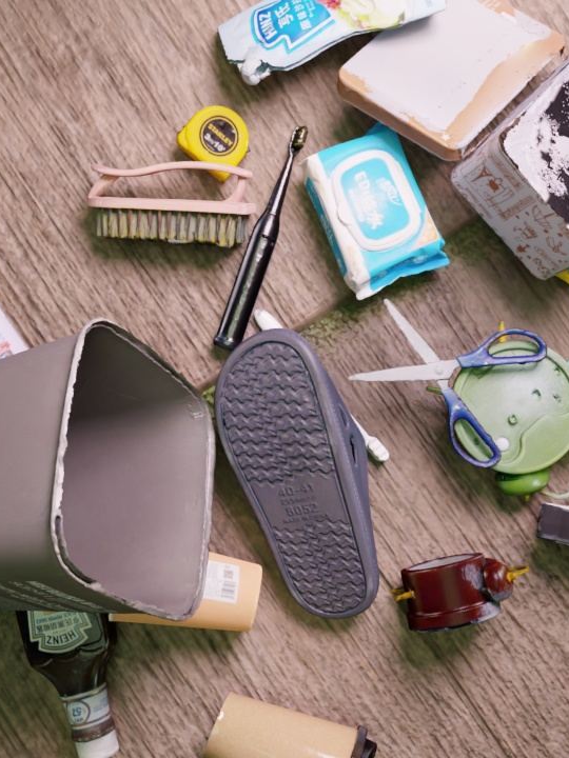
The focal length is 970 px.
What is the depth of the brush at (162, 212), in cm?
84.8
